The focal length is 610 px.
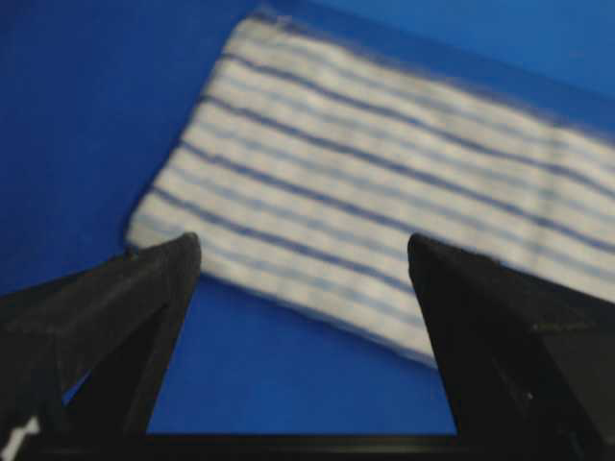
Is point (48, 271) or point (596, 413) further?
point (48, 271)

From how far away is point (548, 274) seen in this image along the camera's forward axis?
26.3 cm

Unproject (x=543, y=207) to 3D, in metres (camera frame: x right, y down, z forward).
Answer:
(0.111, -0.009, 0.274)

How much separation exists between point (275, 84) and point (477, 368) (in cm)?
19.5

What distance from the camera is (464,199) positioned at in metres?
0.275

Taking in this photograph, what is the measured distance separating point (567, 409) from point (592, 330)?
0.013m

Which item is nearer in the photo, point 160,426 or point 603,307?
point 603,307

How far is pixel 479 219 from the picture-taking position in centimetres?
27.1

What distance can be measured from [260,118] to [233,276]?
7.7cm

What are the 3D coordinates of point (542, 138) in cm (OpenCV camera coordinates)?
(11.6, -4.1, 28.7)

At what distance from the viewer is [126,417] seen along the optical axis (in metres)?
0.124

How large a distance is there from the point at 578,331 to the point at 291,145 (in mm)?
201

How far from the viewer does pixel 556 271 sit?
0.263 metres

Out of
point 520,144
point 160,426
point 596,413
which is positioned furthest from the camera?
point 520,144

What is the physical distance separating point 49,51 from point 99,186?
7.9 cm

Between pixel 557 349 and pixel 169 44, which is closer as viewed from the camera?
pixel 557 349

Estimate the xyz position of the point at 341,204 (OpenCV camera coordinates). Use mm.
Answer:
(20, -10, 272)

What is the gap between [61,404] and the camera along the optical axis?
93mm

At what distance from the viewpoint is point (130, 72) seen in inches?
11.53

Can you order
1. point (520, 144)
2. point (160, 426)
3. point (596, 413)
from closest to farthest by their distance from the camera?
point (596, 413), point (160, 426), point (520, 144)

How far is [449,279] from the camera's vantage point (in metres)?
0.129

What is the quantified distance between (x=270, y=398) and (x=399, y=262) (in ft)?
0.258

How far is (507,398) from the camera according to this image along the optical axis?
0.414ft
